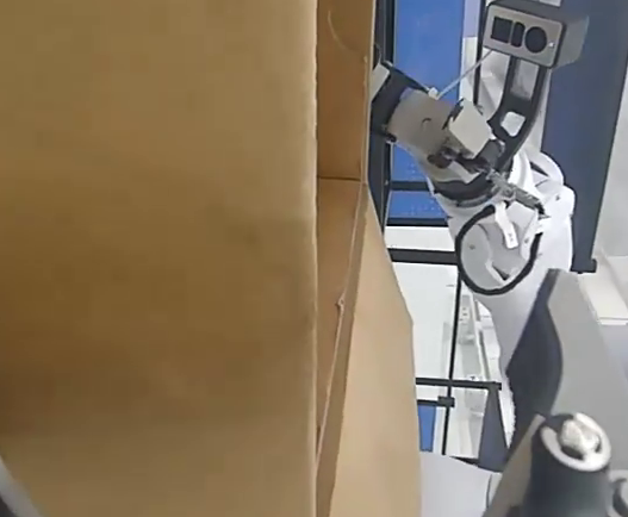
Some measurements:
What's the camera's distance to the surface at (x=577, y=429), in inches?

Estimated at 3.3 inches.

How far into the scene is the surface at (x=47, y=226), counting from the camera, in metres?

Looks like 0.102 metres.

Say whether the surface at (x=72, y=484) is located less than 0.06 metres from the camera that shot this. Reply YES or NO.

NO

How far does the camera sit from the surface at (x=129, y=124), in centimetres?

I'd estimate 9.5 centimetres.

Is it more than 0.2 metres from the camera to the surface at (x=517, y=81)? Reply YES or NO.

YES

